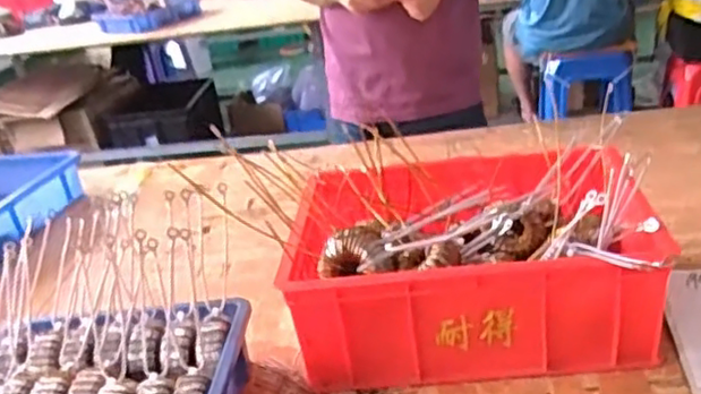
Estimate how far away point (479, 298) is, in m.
0.79
